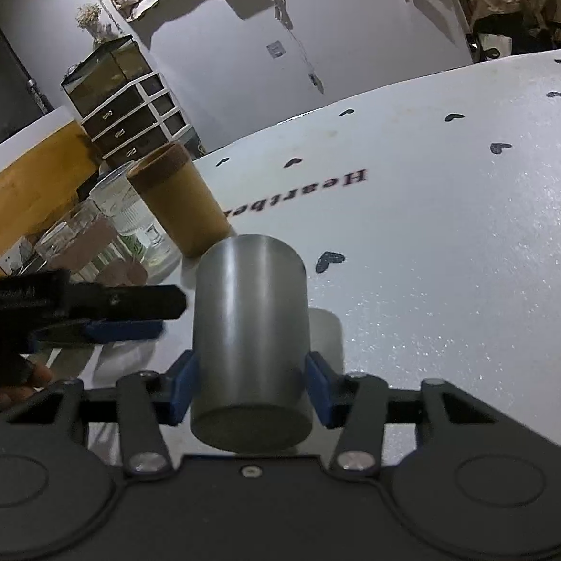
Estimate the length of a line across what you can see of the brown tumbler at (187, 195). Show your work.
True size ≈ 6.5 cm
Edges: (156, 218), (205, 183)
Size in the image = sqrt((205 - 156)^2 + (218 - 183)^2) = 60 px
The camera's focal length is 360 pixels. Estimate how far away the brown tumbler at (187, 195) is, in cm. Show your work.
Distance = focal length * true size / size in the image = 360 * 6.5 / 60 = 39.0 cm
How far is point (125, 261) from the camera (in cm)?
33.3
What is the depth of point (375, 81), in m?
1.058
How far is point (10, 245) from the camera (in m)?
1.140
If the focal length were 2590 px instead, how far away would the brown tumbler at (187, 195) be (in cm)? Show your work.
Distance = focal length * true size / size in the image = 2590 * 6.5 / 60 = 280.6 cm
